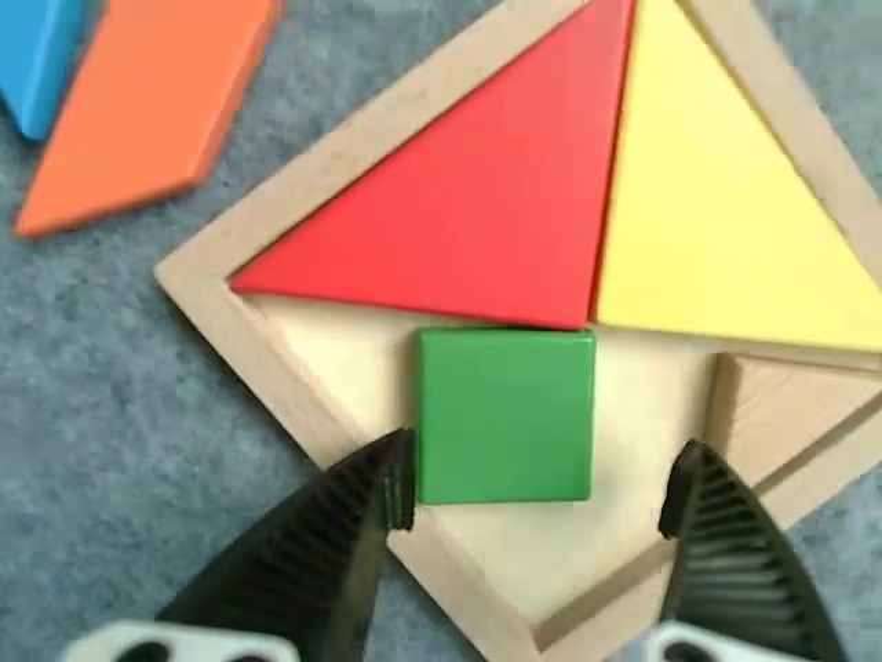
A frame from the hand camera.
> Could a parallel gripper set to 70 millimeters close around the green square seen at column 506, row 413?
Yes
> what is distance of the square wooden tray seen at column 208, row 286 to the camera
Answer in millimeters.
Approximately 123 millimeters
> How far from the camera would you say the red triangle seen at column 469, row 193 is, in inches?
Approximately 4.9 inches
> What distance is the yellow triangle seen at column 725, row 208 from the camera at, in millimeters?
Approximately 129 millimeters
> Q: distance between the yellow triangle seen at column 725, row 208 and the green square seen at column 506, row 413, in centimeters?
Approximately 6.2 centimeters
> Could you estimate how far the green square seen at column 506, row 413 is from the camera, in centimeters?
Approximately 13.0 centimeters
